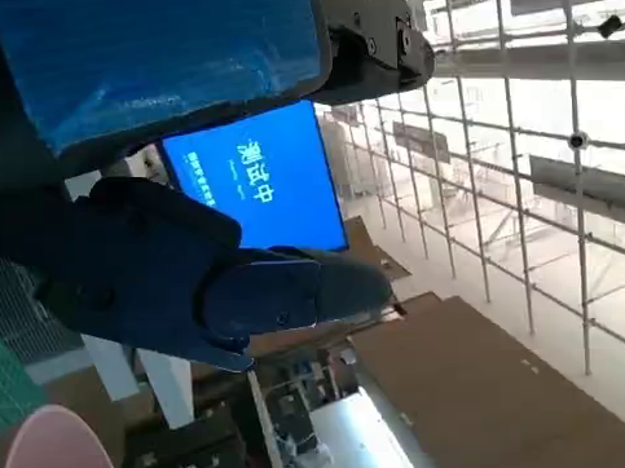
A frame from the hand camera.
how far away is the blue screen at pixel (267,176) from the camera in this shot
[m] Around 1.14 metres.
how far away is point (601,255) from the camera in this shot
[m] Around 3.63 metres.
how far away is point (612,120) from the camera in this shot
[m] Around 3.14 metres.
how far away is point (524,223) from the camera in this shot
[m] Around 4.30 metres.
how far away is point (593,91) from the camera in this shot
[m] Around 3.21 metres.
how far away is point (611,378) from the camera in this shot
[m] Around 3.32 metres.
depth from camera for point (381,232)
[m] I'd say 6.01 metres.
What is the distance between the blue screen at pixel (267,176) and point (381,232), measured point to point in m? Roughly 4.95 metres in a straight line.
